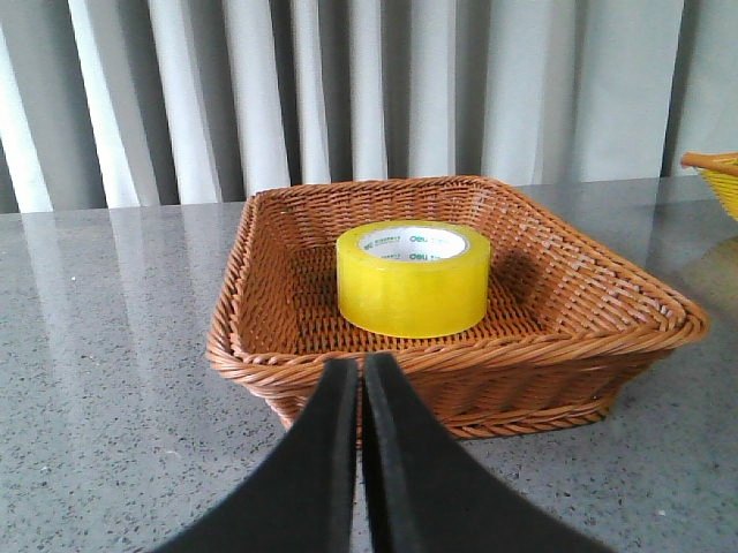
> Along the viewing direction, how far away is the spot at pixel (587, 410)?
Around 295 millimetres.
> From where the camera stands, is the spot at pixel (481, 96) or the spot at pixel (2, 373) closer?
The spot at pixel (2, 373).
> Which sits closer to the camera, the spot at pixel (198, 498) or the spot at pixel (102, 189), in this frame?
The spot at pixel (198, 498).
